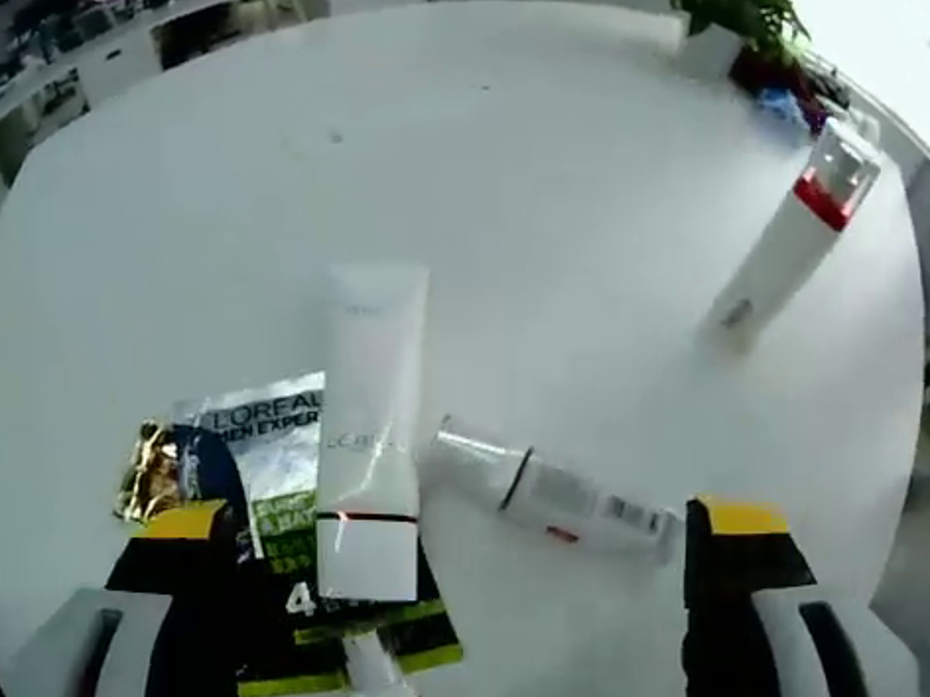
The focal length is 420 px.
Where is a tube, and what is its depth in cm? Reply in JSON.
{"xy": [365, 485], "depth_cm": 15.6}
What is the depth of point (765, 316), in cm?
20.5
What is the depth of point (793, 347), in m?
0.246
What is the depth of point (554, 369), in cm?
22.9
